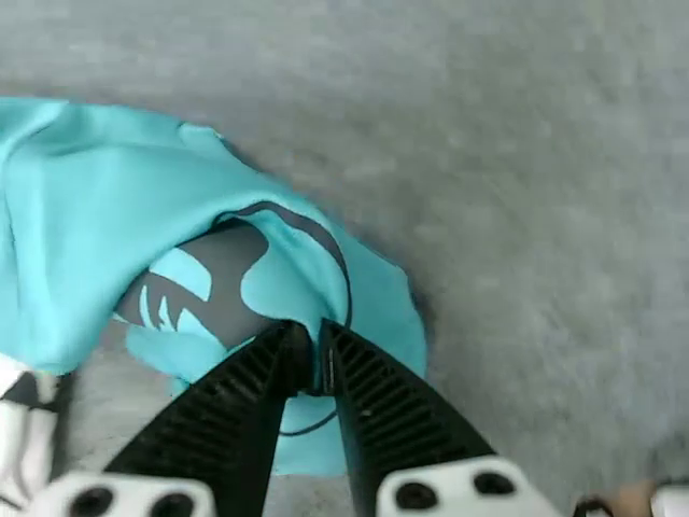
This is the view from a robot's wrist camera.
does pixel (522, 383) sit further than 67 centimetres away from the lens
No

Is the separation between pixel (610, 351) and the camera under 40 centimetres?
Yes

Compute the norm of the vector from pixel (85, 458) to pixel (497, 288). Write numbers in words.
Twenty-five centimetres

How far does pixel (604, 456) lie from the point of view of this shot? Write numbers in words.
Twenty-eight centimetres

